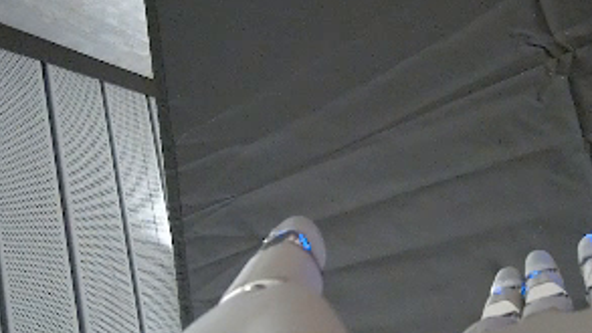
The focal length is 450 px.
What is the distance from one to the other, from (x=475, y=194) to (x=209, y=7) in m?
0.667

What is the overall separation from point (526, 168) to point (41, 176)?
148.3 cm

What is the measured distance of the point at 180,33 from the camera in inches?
41.63

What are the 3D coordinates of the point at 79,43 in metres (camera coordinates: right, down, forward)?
(-0.690, -0.377, 1.829)

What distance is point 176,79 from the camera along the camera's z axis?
1.042m

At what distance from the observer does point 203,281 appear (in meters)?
0.916

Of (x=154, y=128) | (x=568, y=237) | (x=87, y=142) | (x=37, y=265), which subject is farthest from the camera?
(x=154, y=128)

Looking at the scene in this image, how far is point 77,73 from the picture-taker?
72.80 inches

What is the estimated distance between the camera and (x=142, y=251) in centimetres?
181.9

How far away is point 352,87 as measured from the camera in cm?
77.1

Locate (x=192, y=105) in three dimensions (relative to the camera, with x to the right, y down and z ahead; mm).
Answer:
(-188, -108, 1003)

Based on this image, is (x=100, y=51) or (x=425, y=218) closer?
(x=425, y=218)

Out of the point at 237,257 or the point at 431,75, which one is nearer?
the point at 431,75

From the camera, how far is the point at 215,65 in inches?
38.61

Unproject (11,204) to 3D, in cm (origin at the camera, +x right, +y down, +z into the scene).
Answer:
(-75.5, 10.9, 152.5)

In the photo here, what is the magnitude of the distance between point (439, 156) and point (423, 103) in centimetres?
8.2

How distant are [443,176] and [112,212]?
4.566 feet

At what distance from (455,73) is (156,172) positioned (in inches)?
60.54

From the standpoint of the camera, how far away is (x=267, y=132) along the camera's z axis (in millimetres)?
875

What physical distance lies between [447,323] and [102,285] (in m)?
1.310

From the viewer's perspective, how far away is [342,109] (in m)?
0.779

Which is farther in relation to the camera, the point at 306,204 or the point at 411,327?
the point at 306,204

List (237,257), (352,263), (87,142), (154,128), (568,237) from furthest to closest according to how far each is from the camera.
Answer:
(154,128)
(87,142)
(237,257)
(352,263)
(568,237)
